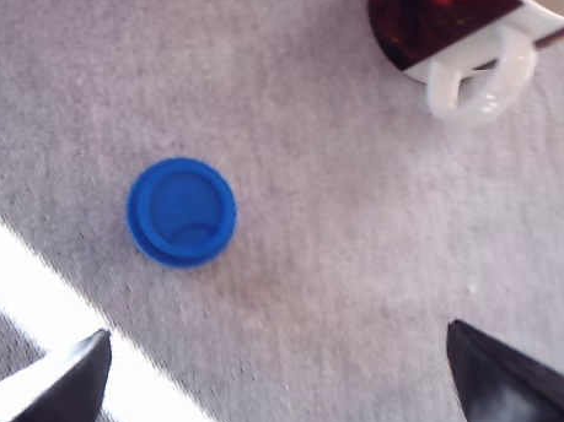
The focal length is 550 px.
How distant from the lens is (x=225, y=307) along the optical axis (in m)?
0.23

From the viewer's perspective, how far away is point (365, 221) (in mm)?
256

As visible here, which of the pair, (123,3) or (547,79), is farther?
(547,79)

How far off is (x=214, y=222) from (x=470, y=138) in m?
0.16

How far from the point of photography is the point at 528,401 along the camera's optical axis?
0.326ft

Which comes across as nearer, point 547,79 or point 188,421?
point 188,421

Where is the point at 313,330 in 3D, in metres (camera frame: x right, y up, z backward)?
(0.014, -0.052, -0.240)

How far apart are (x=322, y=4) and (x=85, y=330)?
0.18 metres

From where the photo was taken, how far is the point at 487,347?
11.6cm

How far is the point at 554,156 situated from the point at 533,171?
0.057ft

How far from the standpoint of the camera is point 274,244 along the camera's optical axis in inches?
9.36

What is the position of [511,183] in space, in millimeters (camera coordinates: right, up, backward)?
(117, 14, -290)

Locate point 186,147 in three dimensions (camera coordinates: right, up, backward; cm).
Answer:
(-4.0, 2.6, -22.8)

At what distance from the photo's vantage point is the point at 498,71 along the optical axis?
0.22m

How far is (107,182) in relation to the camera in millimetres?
214

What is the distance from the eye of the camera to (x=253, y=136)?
0.24 meters

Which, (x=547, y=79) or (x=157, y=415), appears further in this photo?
(x=547, y=79)

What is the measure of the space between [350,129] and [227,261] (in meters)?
0.09

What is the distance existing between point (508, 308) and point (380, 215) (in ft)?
0.27

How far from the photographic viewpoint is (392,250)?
0.850 ft

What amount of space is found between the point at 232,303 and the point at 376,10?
15.3 cm
